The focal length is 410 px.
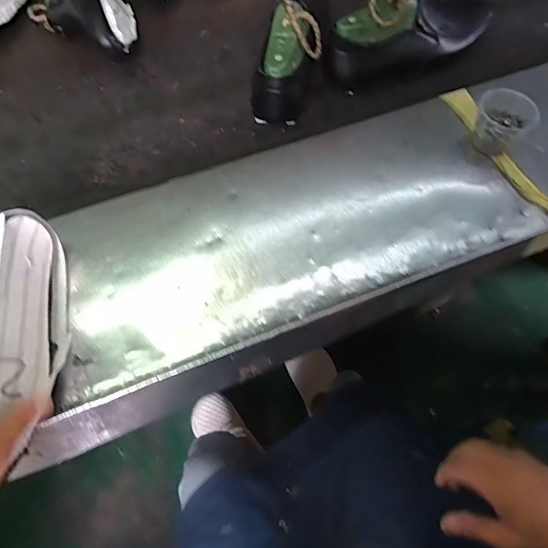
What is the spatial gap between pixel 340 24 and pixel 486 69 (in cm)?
38.8

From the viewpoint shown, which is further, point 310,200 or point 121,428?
point 310,200

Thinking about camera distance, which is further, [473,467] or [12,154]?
[12,154]

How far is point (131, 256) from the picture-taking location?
1.469 feet

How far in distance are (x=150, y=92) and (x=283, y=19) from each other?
0.221 meters

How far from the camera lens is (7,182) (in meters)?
0.552

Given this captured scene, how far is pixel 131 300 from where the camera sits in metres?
0.431

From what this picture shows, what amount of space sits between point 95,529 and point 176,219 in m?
0.863

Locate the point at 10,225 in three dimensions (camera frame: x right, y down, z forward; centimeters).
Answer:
(-24.4, -4.4, 38.6)

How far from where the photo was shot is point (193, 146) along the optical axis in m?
0.569

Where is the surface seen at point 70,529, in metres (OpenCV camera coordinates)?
(-0.468, 0.587, 0.932)

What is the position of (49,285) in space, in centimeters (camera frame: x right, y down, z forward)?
(-22.4, 1.2, 41.5)

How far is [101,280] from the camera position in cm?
43.5

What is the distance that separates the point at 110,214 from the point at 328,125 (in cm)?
33.8

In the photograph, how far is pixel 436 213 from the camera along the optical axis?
1.513 ft

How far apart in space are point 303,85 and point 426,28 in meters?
0.189

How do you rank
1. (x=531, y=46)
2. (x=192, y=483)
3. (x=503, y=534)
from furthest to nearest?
(x=531, y=46) → (x=192, y=483) → (x=503, y=534)

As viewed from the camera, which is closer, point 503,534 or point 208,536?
point 503,534

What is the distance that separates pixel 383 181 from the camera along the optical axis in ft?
1.598

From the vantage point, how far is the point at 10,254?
1.241 feet

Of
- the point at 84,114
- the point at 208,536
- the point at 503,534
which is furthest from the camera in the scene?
the point at 84,114

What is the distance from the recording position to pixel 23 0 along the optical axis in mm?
715

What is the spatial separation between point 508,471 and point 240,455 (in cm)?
32.5
